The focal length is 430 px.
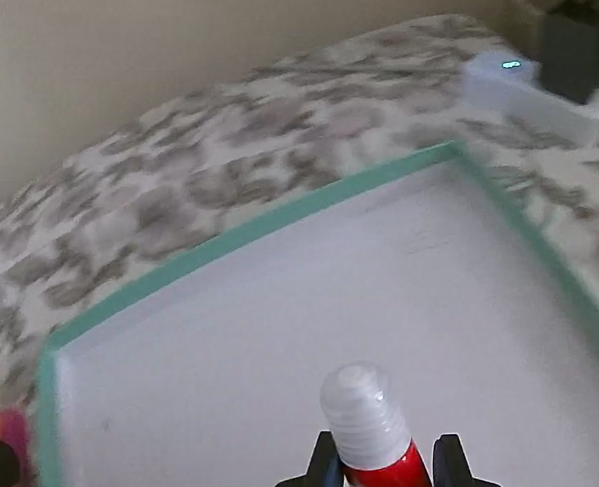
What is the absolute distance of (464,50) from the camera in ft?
1.218

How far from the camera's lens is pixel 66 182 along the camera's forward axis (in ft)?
1.412

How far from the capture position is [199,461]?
0.626 feet

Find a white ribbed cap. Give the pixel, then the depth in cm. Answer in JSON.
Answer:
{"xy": [365, 417], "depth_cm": 8.9}

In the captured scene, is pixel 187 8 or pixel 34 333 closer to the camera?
pixel 34 333

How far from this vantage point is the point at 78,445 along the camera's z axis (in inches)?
8.62

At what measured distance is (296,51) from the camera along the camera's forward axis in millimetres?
472

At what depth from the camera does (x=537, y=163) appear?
253 millimetres

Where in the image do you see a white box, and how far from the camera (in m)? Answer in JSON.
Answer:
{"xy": [530, 99], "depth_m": 0.268}

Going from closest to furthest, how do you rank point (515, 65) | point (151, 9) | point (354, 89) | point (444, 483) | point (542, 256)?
point (444, 483), point (542, 256), point (515, 65), point (354, 89), point (151, 9)

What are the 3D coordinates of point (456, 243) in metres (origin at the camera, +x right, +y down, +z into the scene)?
(0.085, -0.002, 0.226)

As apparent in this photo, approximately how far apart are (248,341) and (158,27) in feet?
1.260

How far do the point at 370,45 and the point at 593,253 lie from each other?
31.5 cm

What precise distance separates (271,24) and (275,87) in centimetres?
10.8

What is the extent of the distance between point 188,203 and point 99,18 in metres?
0.285

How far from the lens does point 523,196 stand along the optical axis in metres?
0.238

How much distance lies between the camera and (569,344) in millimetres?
171

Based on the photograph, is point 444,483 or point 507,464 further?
point 507,464

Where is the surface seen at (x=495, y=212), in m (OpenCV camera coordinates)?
(0.106, -0.020, 0.222)
